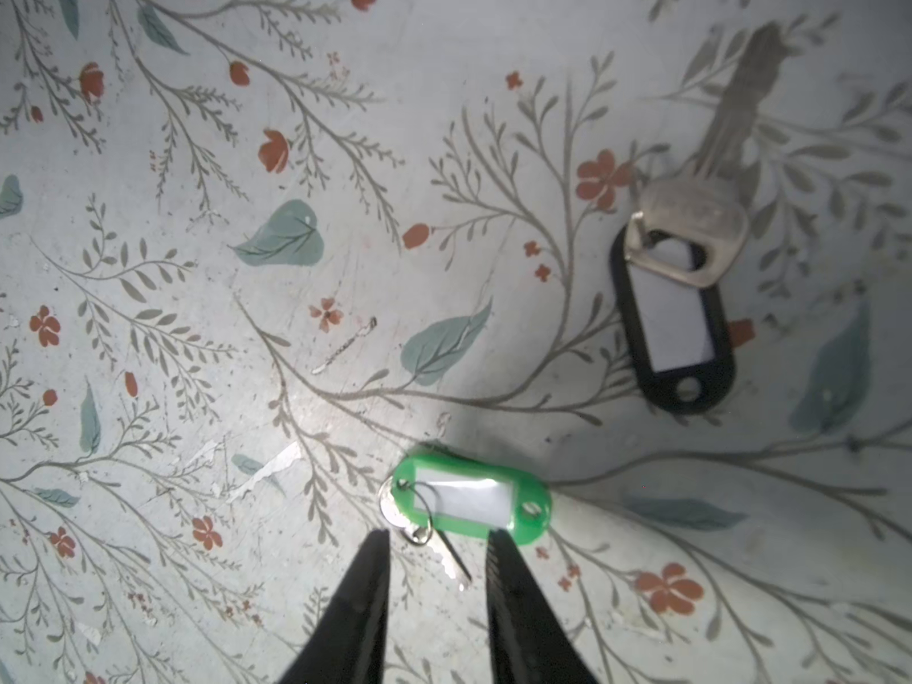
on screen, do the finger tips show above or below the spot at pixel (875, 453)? Below
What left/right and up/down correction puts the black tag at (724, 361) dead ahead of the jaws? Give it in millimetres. Right: 71 mm and up: 39 mm
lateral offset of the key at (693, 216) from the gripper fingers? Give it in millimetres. Right: 62 mm
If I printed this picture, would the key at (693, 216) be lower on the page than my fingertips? No
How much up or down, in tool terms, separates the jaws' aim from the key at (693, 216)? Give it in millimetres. Up: 69 mm
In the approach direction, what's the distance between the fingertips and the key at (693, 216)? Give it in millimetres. 31 mm
